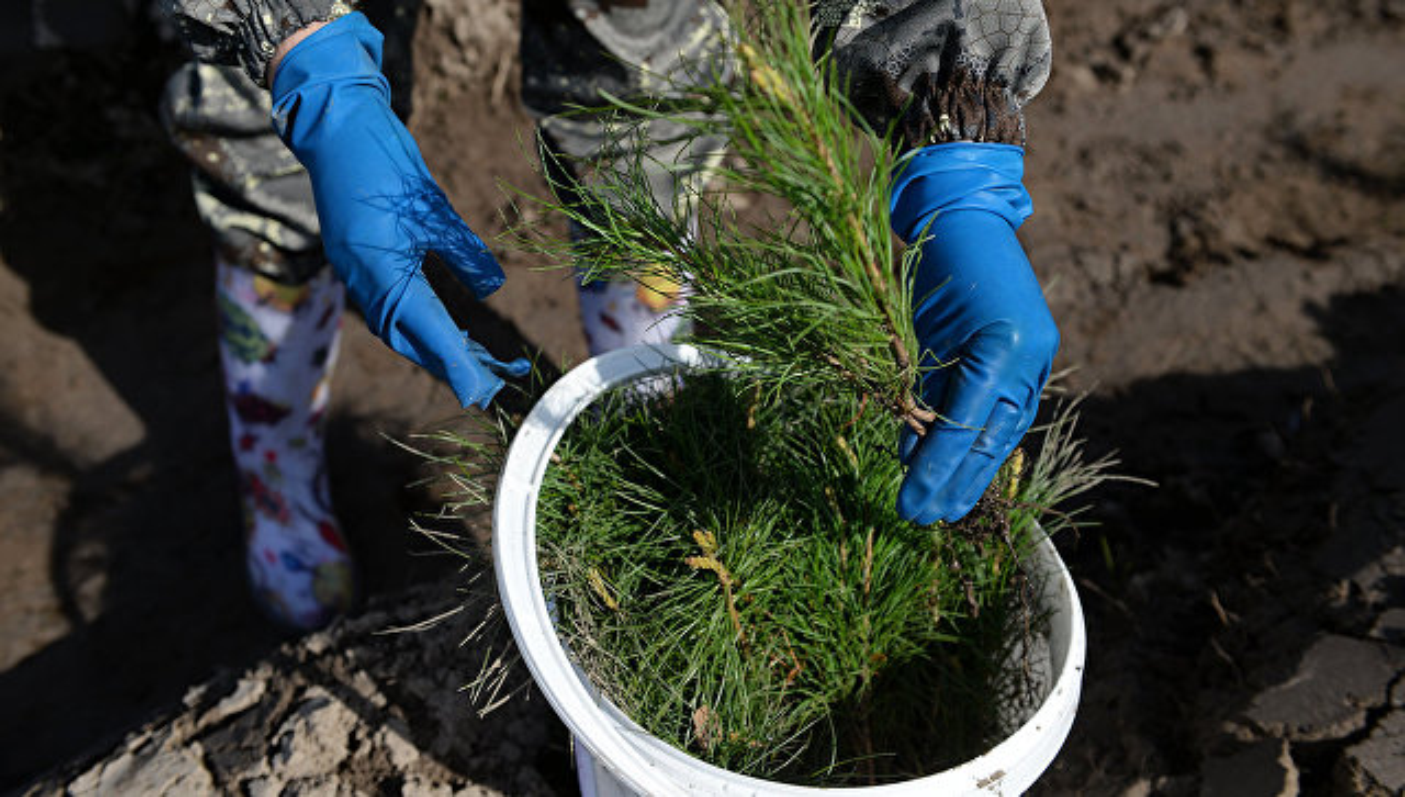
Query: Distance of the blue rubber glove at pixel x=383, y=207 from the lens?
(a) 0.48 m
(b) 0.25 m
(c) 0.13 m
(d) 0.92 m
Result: (d) 0.92 m
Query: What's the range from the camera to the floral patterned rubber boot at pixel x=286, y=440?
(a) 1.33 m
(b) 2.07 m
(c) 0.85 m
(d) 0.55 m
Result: (a) 1.33 m
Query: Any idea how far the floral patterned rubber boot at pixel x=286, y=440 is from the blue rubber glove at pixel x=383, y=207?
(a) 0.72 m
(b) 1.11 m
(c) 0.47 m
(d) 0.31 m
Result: (c) 0.47 m
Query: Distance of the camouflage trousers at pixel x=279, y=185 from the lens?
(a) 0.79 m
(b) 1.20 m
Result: (b) 1.20 m
